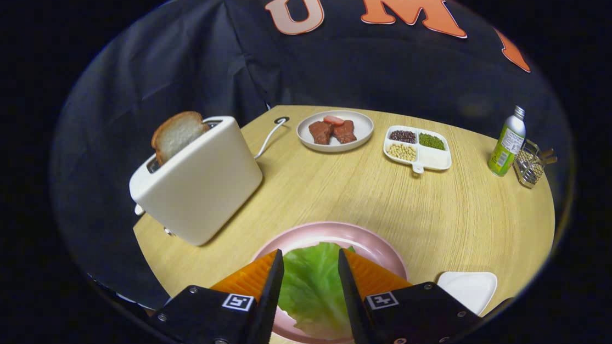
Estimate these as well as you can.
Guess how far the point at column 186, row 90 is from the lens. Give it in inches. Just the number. 27.5
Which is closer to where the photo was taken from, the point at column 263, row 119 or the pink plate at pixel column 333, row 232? pink plate at pixel column 333, row 232
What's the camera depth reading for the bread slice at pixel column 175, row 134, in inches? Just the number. 8.0
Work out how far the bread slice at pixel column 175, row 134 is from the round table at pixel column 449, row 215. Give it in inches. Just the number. 17.8
